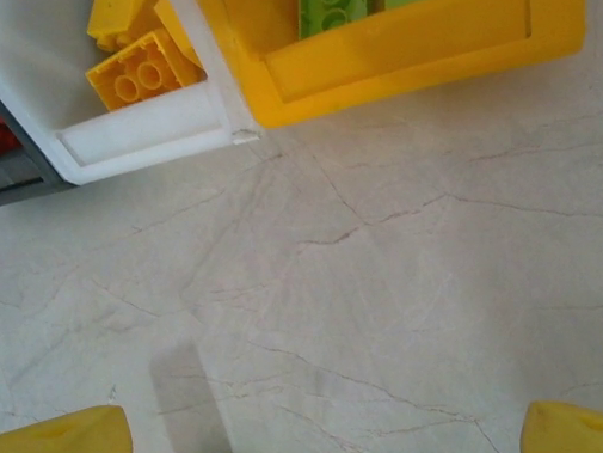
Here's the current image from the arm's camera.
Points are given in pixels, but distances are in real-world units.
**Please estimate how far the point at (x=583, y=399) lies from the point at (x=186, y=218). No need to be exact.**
About 195 mm.

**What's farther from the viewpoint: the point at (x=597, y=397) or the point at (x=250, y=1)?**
That would be the point at (x=250, y=1).

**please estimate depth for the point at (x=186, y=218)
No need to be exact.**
251 mm or so.

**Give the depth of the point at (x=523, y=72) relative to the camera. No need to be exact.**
Around 181 mm.

